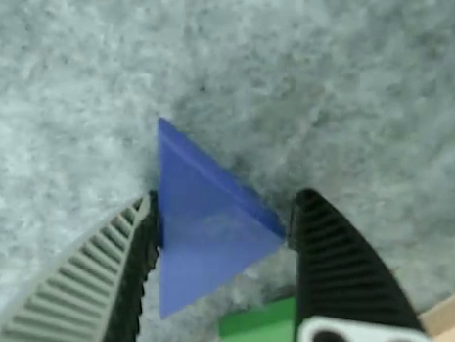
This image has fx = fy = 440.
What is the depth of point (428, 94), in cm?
11.4
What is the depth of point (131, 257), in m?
0.101
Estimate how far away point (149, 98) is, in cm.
11.7
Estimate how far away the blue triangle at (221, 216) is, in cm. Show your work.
Physical size ≈ 3.4 cm
Opposite edges: (159, 218), (277, 216)
Size in the image = √((277 − 159)² + (218 − 216)²) = 118 px
Depth = focal length × physical size ÷ size in the image = 440 × 3.4 ÷ 118 = 12.7 cm
